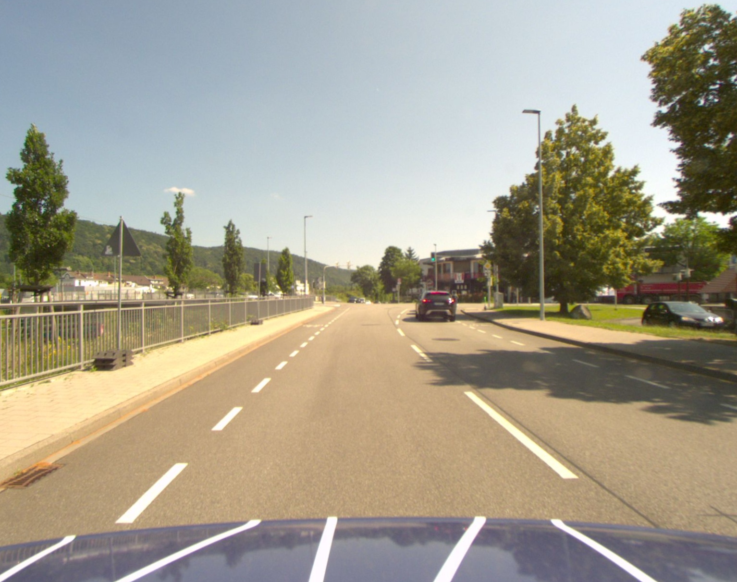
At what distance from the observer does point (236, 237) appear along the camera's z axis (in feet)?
77.8

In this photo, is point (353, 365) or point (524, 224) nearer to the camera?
point (353, 365)

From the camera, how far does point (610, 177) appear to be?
84.6 ft

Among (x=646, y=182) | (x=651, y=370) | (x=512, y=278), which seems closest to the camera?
(x=651, y=370)

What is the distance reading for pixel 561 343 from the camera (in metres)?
14.4

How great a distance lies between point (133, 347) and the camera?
9990 mm

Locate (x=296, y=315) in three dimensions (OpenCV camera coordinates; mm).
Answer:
(-5156, 1719, 29867)

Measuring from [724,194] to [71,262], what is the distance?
1515 cm

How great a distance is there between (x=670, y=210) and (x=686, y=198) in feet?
1.95

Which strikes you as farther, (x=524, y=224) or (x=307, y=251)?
(x=307, y=251)

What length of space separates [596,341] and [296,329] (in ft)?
39.9

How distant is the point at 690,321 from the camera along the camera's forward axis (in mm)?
20332

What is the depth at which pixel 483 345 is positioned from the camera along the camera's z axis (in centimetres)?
1367

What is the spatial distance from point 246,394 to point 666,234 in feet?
216

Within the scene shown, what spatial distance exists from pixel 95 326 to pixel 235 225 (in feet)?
50.5

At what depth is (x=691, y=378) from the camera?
29.1ft

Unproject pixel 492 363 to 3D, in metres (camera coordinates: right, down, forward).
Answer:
(2.74, 1.66, 10.12)

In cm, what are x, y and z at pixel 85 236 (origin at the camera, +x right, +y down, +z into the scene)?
(-680, -129, 992)

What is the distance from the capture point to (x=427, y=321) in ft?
80.1

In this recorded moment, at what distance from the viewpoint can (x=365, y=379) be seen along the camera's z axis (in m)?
8.36

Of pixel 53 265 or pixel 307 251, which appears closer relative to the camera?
pixel 53 265

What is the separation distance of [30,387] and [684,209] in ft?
45.9

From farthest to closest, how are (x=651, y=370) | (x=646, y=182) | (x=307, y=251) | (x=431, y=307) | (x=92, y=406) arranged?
(x=307, y=251) → (x=646, y=182) → (x=431, y=307) → (x=651, y=370) → (x=92, y=406)
